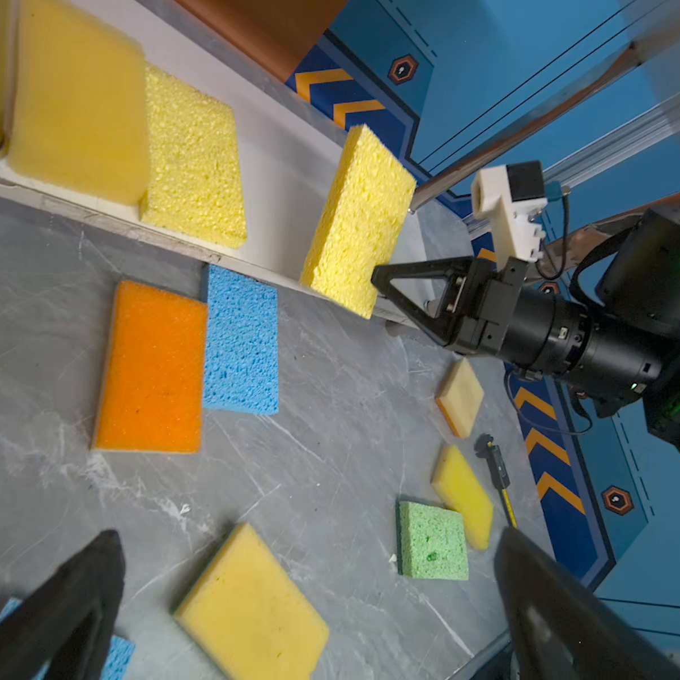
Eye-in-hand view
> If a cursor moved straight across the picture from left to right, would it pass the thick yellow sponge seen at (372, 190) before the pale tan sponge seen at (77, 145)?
no
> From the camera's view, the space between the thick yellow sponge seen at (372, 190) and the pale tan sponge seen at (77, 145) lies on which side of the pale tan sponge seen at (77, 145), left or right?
right
